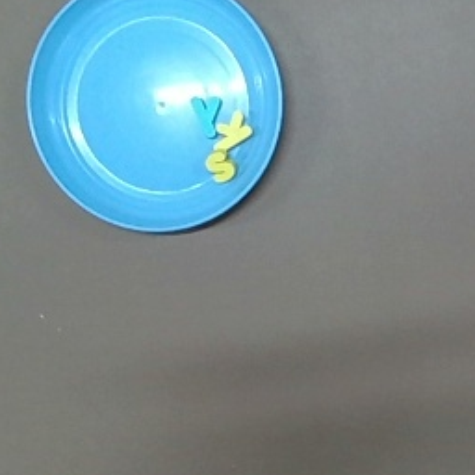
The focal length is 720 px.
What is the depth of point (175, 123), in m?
0.569
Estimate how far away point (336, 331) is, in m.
0.589
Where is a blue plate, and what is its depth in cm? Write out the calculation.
Position in the image: (149, 64)
Endpoints: (28, 101), (281, 101)
Apparent span = 281 - 28 = 253 px
Real span ≈ 19.6 cm
Depth = focal length · real span / apparent span = 720 · 19.6 / 253 = 55.8 cm
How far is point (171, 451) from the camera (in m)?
0.605
